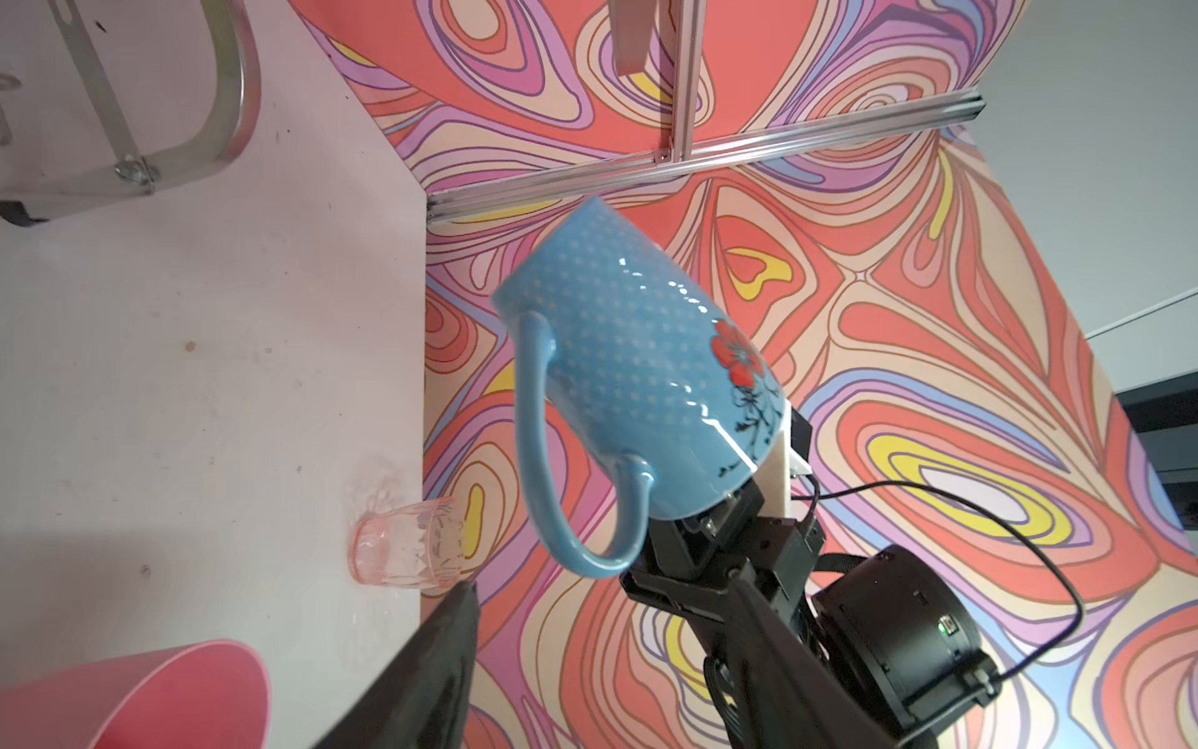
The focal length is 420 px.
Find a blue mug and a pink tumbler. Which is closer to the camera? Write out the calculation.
Blue mug: pixel (655, 378), depth: about 13.9 cm
Pink tumbler: pixel (181, 698), depth: about 20.6 cm
Compare the depths: 13.9 < 20.6
Answer: blue mug
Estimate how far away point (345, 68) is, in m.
0.55
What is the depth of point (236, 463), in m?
0.32
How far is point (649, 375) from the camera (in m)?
0.14
